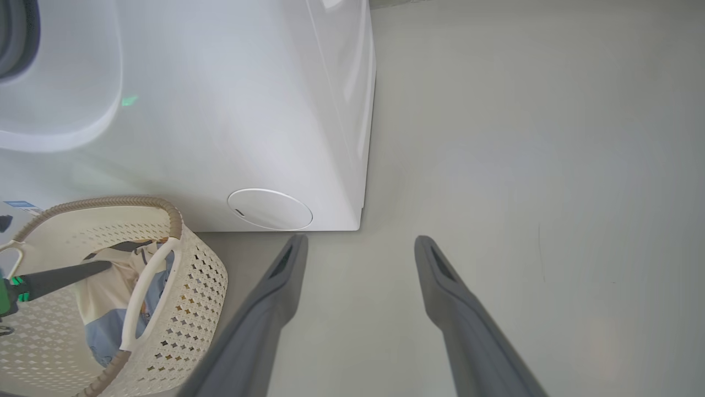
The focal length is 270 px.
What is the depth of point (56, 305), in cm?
37.4
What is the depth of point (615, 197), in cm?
34.4
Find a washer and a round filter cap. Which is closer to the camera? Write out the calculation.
Washer: at (221, 111), depth: about 21.1 cm
Round filter cap: at (270, 210), depth: about 33.8 cm
Depths: 21.1 < 33.8
Closer to the camera: washer
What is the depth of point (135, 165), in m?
0.28
